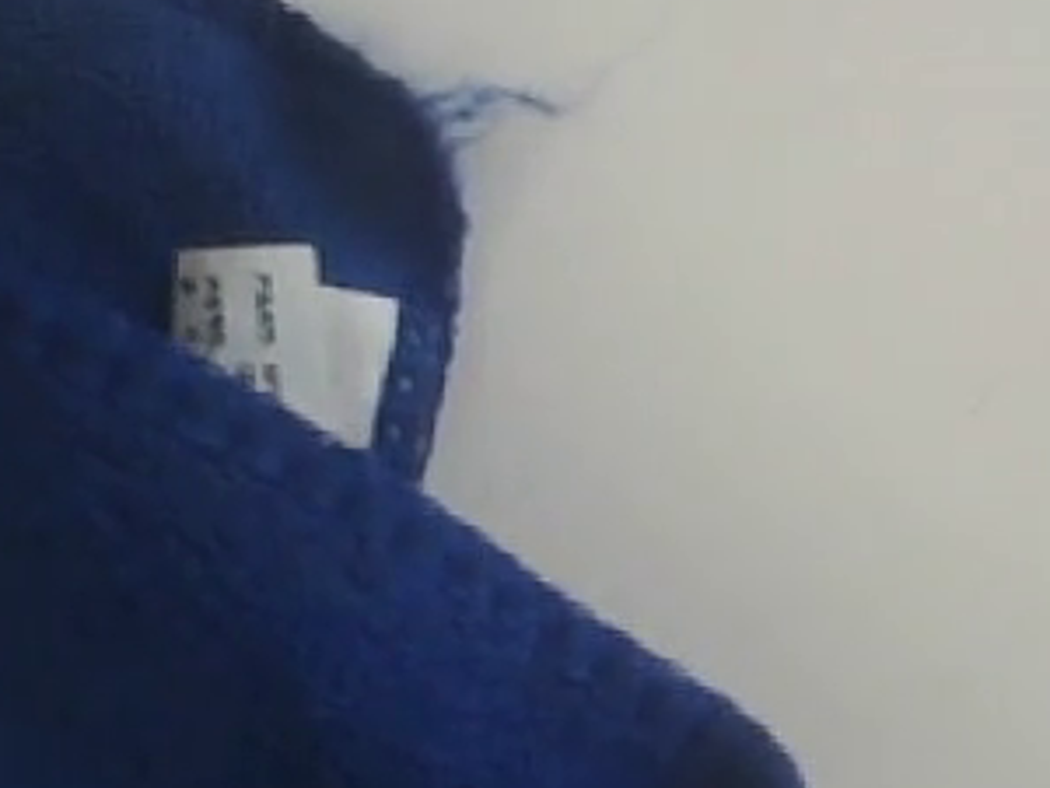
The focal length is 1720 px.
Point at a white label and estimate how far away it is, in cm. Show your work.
Position in the image: (292, 334)
Opposite edges: (178, 256), (382, 378)
Size in pixels = √((382 - 178)² + (378 - 256)²) = 238 px
Real size ≈ 2.1 cm
Depth = focal length · real size / size in pixels = 1720 · 2.1 / 238 = 15.2 cm
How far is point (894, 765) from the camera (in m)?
0.181
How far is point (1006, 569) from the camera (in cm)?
18.3
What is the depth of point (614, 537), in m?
0.176
